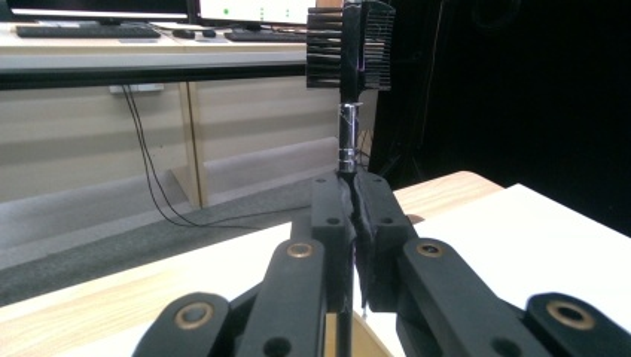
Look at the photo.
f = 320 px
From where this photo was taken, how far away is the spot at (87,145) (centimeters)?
111.7 cm
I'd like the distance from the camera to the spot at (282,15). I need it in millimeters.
1611 mm
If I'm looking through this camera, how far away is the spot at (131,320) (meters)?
0.309 m
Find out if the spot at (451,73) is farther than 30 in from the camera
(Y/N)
Y
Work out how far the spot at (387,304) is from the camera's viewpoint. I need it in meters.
0.081 m
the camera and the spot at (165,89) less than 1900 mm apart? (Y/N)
Y
